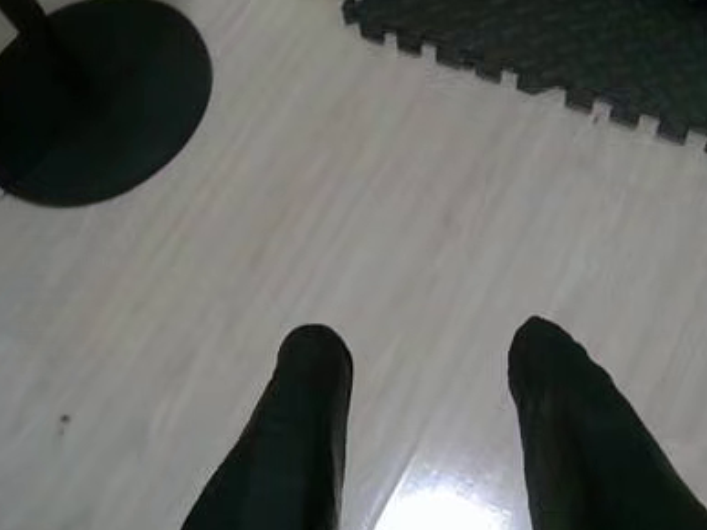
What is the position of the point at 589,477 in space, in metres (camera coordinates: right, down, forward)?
(0.023, 0.020, 0.072)

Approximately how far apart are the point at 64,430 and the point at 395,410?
354 millimetres

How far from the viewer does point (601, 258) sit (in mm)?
759

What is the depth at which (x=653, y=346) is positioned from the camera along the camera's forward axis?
0.713 metres

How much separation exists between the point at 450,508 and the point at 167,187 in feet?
1.616

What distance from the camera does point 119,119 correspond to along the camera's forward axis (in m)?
0.936

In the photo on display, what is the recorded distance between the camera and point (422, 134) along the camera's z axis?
87.2 cm

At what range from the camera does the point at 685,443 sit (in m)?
0.671

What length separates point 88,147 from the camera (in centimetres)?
92.8

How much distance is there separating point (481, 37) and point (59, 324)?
1.961ft

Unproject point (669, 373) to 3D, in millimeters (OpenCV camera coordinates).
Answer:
(298, 102, 698)

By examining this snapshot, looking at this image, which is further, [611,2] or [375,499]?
[611,2]

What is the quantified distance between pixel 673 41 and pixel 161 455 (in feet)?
2.372

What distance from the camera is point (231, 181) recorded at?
89.1 cm

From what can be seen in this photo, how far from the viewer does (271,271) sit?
2.748 feet

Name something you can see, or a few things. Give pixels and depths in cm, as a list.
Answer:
- dark foam mat (623, 50): 84.2 cm

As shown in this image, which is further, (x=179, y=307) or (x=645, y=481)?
(x=179, y=307)

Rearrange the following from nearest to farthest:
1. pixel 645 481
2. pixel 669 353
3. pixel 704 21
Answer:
pixel 645 481 < pixel 669 353 < pixel 704 21
